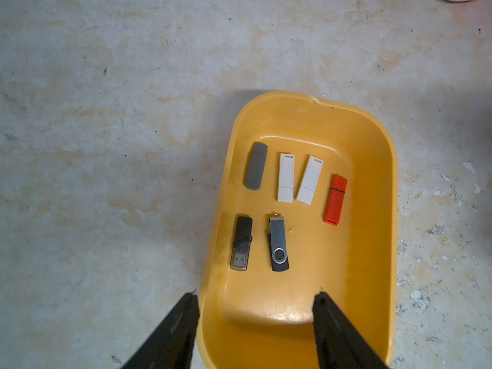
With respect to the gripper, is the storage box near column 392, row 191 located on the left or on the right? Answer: Right.
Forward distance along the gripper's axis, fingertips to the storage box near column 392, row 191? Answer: Around 110 millimetres to go.
